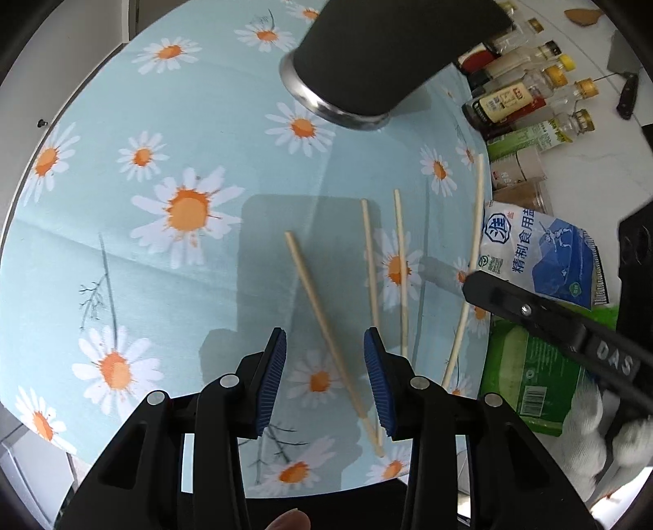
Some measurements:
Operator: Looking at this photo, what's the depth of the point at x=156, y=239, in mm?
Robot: 123 mm
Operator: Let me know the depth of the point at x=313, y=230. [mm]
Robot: 170 mm
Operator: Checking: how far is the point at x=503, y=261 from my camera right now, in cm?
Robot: 26.6 cm
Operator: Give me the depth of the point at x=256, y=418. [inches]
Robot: 2.6 in
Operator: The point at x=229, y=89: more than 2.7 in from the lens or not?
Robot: yep
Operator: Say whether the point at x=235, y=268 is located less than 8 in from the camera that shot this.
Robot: yep
